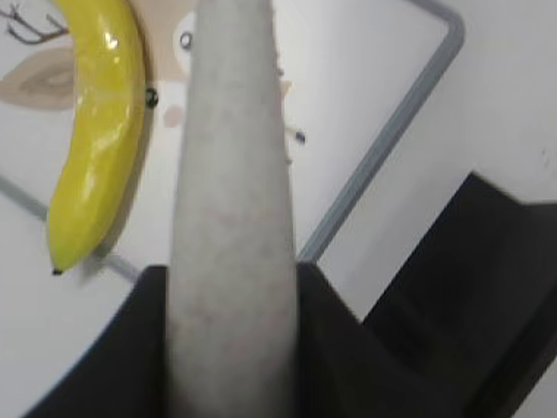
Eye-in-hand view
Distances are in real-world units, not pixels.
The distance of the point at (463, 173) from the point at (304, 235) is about 89 millimetres.
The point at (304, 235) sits 385 millimetres from the camera.
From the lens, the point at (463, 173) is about 381 millimetres away.
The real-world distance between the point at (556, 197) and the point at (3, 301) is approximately 307 millimetres.
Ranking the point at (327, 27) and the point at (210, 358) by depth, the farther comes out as the point at (327, 27).
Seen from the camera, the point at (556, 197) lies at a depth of 377 millimetres.
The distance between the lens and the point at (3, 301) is 411 millimetres.
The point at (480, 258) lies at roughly 356 millimetres from the camera.
